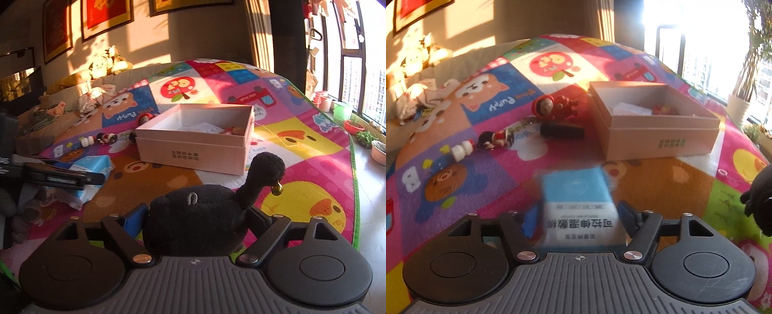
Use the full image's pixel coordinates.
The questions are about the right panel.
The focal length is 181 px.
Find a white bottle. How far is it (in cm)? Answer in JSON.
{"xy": [462, 151], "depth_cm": 25.3}
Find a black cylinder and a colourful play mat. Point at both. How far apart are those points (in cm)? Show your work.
Black cylinder: pixel (562, 130), depth ~ 30.1 cm
Colourful play mat: pixel (663, 183), depth ~ 21.2 cm
Offset across the image ~ 15.8 cm
Depth offset = 30.1 - 21.2 = 8.9 cm
Distance = sqrt(offset across the image**2 + depth offset**2) = sqrt(15.8**2 + 8.9**2) = 18.1 cm
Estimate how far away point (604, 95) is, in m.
0.374
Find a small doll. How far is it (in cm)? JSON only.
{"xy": [494, 140], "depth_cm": 27.1}
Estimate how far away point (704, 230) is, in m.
0.072
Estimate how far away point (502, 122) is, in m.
0.339
